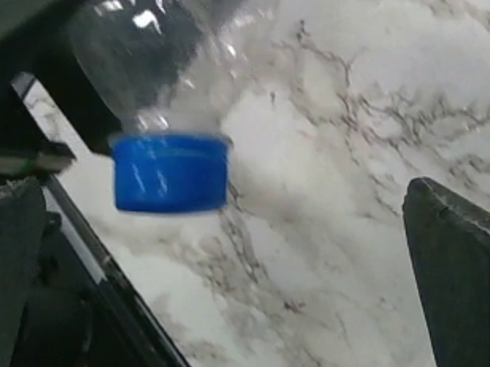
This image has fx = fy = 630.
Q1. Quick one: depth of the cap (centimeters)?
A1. ~15.0 centimeters

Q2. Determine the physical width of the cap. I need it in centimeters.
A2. ~2.0 centimeters

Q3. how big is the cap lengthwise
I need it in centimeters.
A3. ~2.8 centimeters

